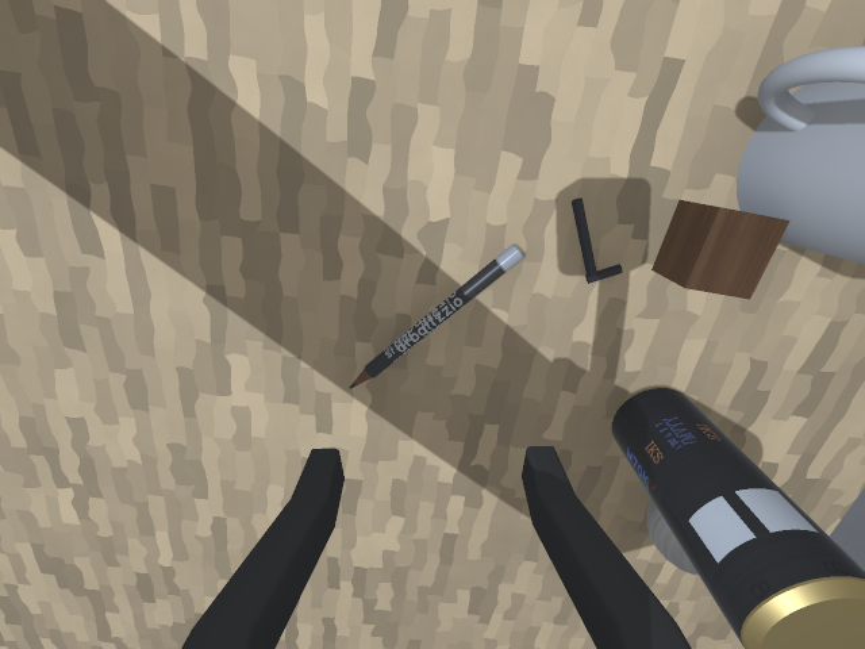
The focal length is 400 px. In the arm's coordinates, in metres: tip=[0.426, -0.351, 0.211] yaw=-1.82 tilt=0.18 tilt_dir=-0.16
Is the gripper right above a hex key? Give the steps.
Hex key: pixel (588, 246)
Where the gripper would land: (434, 331)
Gap right in the image: about 0.085 m
Gap up in the image: about 0.054 m
Image right, in the arm's axes = (cos(yaw), sin(yaw)) = (cos(-1.82), sin(-1.82)) = (-0.247, -0.969)
Image up, in the arm's axes = (-sin(yaw), cos(yaw)) = (0.969, -0.247)
Move = gap right * image right + gap up * image up = 0.085 * (-0.247, -0.969) + 0.054 * (0.969, -0.247) = (0.031, -0.096) m
New position = tip + move = (0.426, -0.351) + (0.031, -0.096) = (0.457, -0.447) m
Length of the move = sqrt(0.031^2 + (-0.096)^2) = 0.101 m
Lined up (within 0.02 m)? 0.101 >= 0.02, so no
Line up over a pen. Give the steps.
Pen: pixel (441, 313)
Where the gripper would land: (434, 331)
Gap right in the image: about 0.004 m
Gap up in the image: about 0.017 m
Image right, in the arm's axes = (cos(yaw), sin(yaw)) = (cos(-1.82), sin(-1.82)) = (-0.247, -0.969)
Image up, in the arm's axes = (-sin(yaw), cos(yaw)) = (0.969, -0.247)
Move = gap right * image right + gap up * image up = 0.004 * (-0.247, -0.969) + 0.017 * (0.969, -0.247) = (0.015, -0.008) m
New position = tip + move = (0.426, -0.351) + (0.015, -0.008) = (0.441, -0.359) m
Length of the move = sqrt(0.015^2 + (-0.008)^2) = 0.017 m
Lined up before moving (within 0.02 m)? 0.017 < 0.02, so yes
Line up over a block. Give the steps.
Block: pixel (718, 249)
Where the gripper would land: (434, 331)
Gap right in the image: about 0.136 m
Gap up in the image: about 0.058 m
Image right, in the arm's axes = (cos(yaw), sin(yaw)) = (cos(-1.82), sin(-1.82)) = (-0.247, -0.969)
Image up, in the arm's axes = (-sin(yaw), cos(yaw)) = (0.969, -0.247)
Move = gap right * image right + gap up * image up = 0.136 * (-0.247, -0.969) + 0.058 * (0.969, -0.247) = (0.023, -0.146) m
New position = tip + move = (0.426, -0.351) + (0.023, -0.146) = (0.449, -0.497) m
Length of the move = sqrt(0.023^2 + (-0.146)^2) = 0.148 m
Lined up before moving (within 0.02 m)? 0.148 >= 0.02, so no
